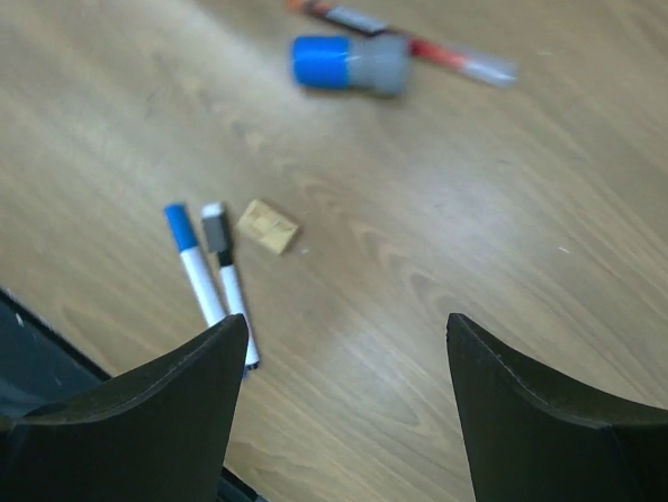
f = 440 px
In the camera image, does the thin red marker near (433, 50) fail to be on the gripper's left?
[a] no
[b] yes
[b]
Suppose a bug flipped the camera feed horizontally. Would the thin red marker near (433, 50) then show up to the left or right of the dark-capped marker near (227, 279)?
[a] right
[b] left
[b]
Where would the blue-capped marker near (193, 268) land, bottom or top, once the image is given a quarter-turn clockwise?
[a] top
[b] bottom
[a]
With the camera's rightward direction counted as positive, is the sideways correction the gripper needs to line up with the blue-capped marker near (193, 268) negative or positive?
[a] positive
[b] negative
[b]
